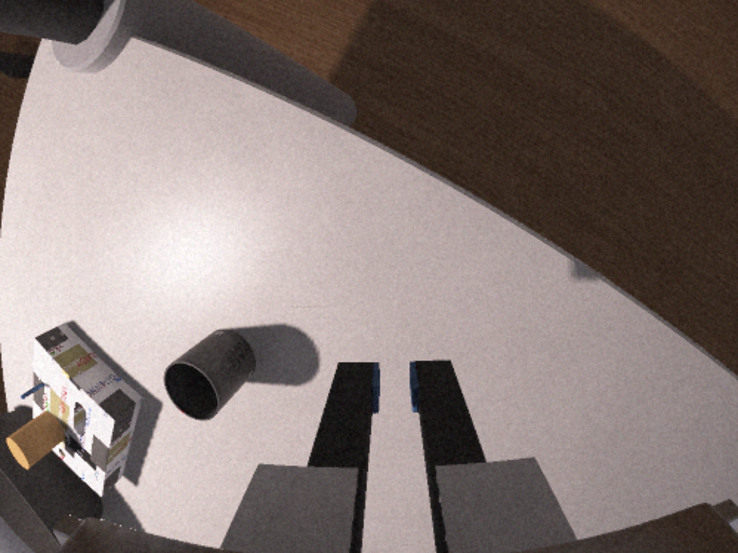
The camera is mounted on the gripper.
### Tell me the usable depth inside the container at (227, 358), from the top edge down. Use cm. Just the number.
4.6

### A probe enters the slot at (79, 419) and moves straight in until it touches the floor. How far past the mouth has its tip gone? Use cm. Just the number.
1.5

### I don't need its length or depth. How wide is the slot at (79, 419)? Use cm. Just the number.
1.6

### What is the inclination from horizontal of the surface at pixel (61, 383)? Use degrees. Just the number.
0

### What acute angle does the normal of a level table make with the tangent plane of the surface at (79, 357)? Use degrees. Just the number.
0

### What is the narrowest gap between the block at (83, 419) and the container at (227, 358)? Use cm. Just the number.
9.4

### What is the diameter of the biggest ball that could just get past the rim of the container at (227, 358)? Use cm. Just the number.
3.8

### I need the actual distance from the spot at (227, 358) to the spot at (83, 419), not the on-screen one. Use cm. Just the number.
20.9

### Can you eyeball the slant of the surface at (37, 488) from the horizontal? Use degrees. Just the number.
84

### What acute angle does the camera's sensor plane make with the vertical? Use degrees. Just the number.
71

